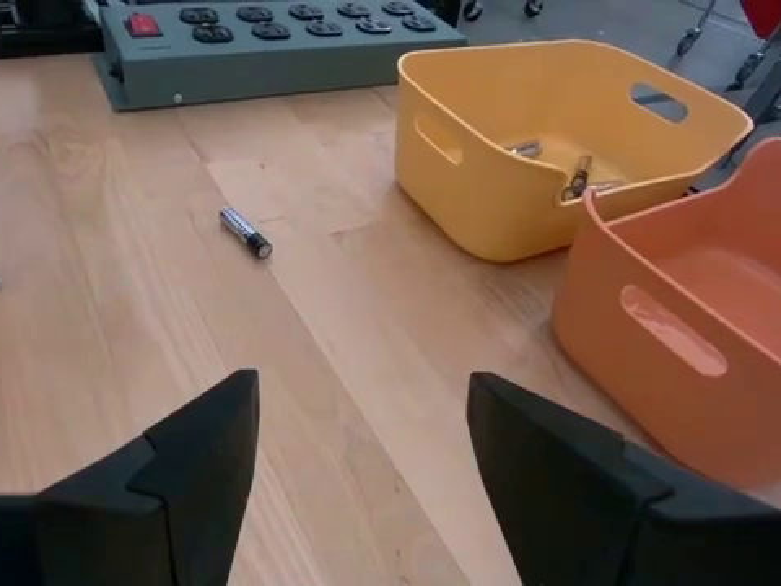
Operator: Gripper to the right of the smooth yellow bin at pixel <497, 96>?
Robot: no
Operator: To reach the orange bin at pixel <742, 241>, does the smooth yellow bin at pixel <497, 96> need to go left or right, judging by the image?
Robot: right
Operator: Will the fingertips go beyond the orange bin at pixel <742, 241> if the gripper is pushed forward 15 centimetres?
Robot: no
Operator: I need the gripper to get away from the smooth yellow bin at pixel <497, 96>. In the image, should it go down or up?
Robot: down
